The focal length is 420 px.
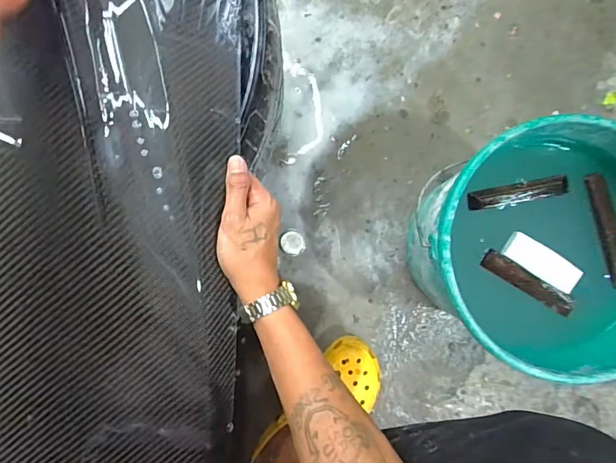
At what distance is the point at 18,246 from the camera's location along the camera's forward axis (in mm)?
375

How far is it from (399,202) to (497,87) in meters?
0.254

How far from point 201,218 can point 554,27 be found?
0.679m

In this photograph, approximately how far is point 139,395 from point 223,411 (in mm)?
83

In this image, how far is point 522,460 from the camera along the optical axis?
0.297 metres

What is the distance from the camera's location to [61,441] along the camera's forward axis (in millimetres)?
389

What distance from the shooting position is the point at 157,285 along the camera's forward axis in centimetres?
39.0

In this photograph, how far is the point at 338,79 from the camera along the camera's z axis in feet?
2.267

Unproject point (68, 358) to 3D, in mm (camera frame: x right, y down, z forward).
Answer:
(-221, 118, 385)

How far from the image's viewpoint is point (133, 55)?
15.01 inches

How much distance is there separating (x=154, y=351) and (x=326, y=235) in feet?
1.156

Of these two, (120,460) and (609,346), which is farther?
(609,346)

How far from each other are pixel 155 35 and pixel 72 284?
0.241m

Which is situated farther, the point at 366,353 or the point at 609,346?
the point at 366,353

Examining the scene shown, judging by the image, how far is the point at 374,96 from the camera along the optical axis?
688 millimetres

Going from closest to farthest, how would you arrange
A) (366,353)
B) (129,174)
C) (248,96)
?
1. (129,174)
2. (248,96)
3. (366,353)

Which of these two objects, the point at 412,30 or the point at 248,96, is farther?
the point at 412,30

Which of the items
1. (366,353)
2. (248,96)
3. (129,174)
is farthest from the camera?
(366,353)

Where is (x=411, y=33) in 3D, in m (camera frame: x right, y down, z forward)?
(0.172, -0.328, 0.693)

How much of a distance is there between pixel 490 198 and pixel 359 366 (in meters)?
0.312

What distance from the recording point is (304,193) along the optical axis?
684mm

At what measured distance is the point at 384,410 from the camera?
2.252ft

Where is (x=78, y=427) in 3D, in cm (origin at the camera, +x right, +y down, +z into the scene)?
(-21.5, 18.4, 39.0)
